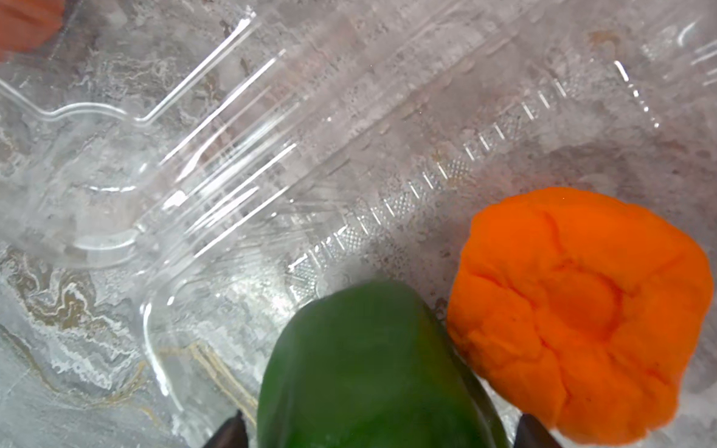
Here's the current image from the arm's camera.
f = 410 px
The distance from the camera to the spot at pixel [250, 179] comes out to sixteen centimetres.
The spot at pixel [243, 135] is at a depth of sixteen centimetres.
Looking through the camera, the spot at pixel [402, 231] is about fifteen centimetres away.
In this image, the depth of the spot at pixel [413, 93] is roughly fourteen centimetres.
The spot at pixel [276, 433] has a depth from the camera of ten centimetres.
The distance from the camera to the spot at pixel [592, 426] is ten centimetres.
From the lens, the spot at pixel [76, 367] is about twenty centimetres away.
